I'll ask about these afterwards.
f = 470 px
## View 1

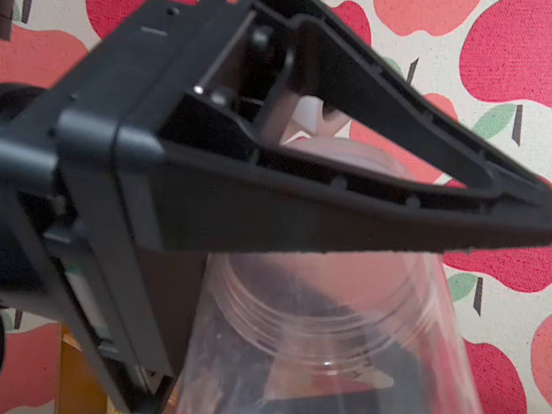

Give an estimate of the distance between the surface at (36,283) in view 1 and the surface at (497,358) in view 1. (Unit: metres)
As the crow flies, the surface at (36,283) in view 1 to the surface at (497,358) in view 1 is 0.577 metres.
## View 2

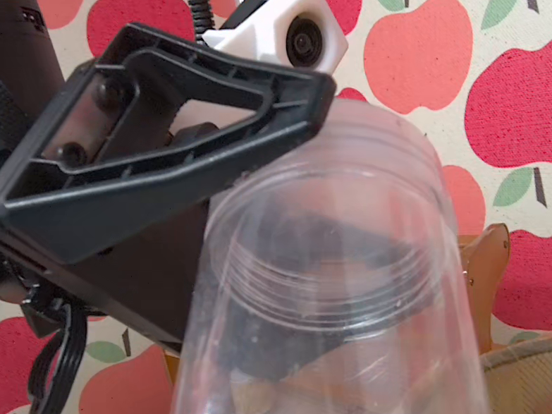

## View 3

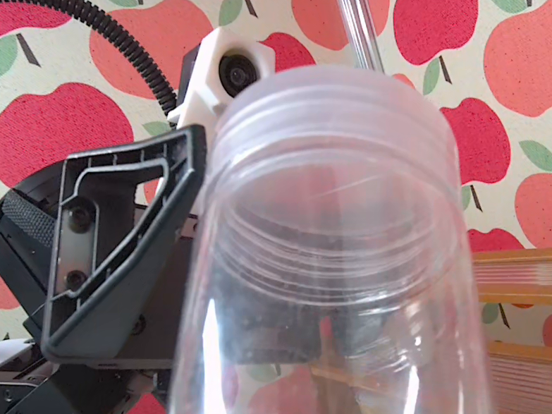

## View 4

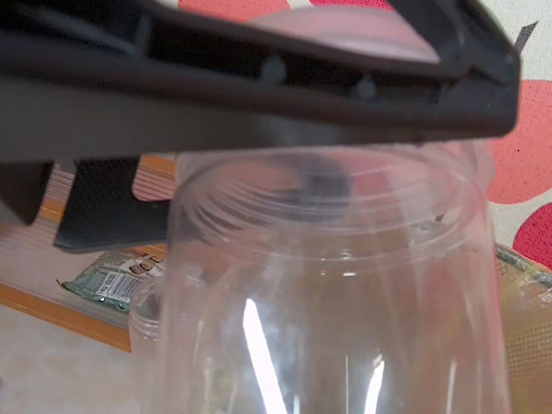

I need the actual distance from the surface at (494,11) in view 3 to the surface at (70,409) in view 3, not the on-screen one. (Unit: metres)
Going straight from the surface at (494,11) in view 3 to the surface at (70,409) in view 3 covers 0.690 metres.
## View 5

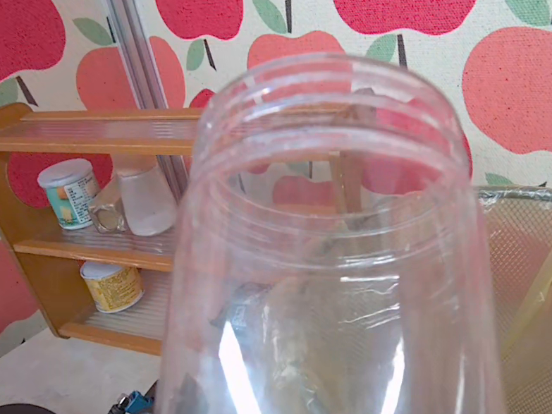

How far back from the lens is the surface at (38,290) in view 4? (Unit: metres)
The camera is separated from the surface at (38,290) in view 4 by 0.607 metres.
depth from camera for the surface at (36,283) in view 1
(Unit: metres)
In camera coordinates, the surface at (36,283) in view 1 has a depth of 0.113 metres.
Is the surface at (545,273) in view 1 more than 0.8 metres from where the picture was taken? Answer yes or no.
No.
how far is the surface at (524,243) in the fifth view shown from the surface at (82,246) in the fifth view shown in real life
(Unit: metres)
The 3D distance between the surface at (82,246) in the fifth view shown and the surface at (524,243) in the fifth view shown comes to 0.528 metres.
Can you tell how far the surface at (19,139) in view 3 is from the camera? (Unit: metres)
Along the camera's viewing axis, the surface at (19,139) in view 3 is 0.728 metres out.
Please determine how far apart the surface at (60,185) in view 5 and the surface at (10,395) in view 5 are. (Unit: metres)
The distance separating the surface at (60,185) in view 5 and the surface at (10,395) in view 5 is roughly 0.275 metres.
